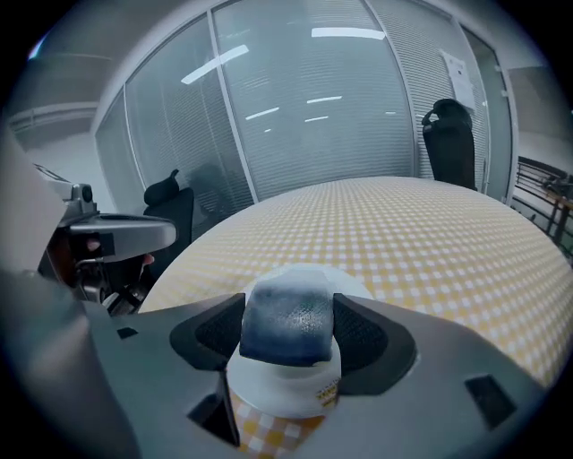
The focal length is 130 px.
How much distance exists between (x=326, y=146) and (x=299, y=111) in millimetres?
247

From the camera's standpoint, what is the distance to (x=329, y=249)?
208 millimetres

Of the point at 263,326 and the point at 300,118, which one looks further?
the point at 300,118

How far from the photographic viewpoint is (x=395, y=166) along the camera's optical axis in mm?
666

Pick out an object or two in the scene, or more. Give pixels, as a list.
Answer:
- white plate (300, 399)

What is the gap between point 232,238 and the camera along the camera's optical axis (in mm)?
339

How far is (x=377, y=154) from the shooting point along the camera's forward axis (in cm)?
65.6

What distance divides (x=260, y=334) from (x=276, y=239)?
8.43 inches

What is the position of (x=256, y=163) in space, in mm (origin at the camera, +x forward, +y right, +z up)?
(775, -190, 394)

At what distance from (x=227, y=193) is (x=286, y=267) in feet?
2.879

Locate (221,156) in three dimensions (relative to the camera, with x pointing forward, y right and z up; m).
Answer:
(0.774, -0.430, 0.466)

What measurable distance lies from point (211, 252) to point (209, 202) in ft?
2.659

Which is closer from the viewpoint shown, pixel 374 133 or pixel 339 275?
pixel 339 275

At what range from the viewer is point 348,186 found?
519 millimetres

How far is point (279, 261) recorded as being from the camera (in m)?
0.214

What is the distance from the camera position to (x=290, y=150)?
0.717 meters

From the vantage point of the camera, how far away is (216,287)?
0.619 ft

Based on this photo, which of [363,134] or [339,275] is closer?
[339,275]
